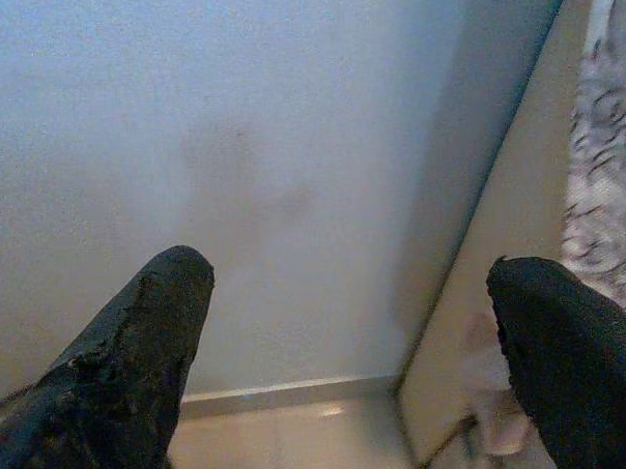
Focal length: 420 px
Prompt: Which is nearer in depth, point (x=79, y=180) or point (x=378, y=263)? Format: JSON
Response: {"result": "point (x=79, y=180)"}

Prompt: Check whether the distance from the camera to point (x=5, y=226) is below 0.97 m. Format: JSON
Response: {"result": true}

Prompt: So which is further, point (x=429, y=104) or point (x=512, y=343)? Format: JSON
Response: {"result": "point (x=429, y=104)"}

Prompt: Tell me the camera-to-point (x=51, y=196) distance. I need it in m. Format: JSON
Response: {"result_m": 0.380}

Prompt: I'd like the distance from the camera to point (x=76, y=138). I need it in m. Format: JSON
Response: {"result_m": 0.340}

